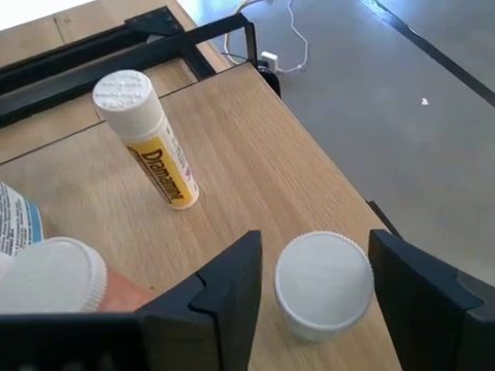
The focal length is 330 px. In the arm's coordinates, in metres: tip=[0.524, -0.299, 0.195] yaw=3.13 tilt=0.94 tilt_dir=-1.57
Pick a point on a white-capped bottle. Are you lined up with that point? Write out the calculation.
White-capped bottle: pixel (321, 282)
Going straight down, the gripper lands at: (321, 242)
Error right in the picture: about -0.002 m
Error up in the picture: about -0.018 m
Picture right, in the arm's axes = (cos(yaw), sin(yaw)) = (cos(3.13), sin(3.13)) = (-1.000, 0.012)
Picture up, in the arm's axes = (-sin(yaw), cos(yaw)) = (-0.012, -1.000)
Move = error right * picture right + error up * picture up = -0.002 * (-1.000, 0.012) + (-0.018) * (-0.012, -1.000) = (0.002, 0.018) m
New position = tip + move = (0.524, -0.299) + (0.002, 0.018) = (0.526, -0.281) m
Length of the move = sqrt(0.002^2 + 0.018^2) = 0.018 m
Lined up (within 0.02 m)? 0.018 < 0.02, so yes
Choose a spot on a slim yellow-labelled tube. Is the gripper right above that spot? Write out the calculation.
Slim yellow-labelled tube: pixel (149, 139)
Going straight down, the gripper lands at: (321, 242)
Error right in the picture: about -0.058 m
Error up in the picture: about 0.031 m
Picture right, in the arm's axes = (cos(yaw), sin(yaw)) = (cos(3.13), sin(3.13)) = (-1.000, 0.012)
Picture up, in the arm's axes = (-sin(yaw), cos(yaw)) = (-0.012, -1.000)
Move = error right * picture right + error up * picture up = -0.058 * (-1.000, 0.012) + 0.031 * (-0.012, -1.000) = (0.058, -0.032) m
New position = tip + move = (0.524, -0.299) + (0.058, -0.032) = (0.582, -0.331) m
Length of the move = sqrt(0.058^2 + (-0.032)^2) = 0.066 m
Lined up (within 0.02 m)? 0.066 >= 0.02, so no
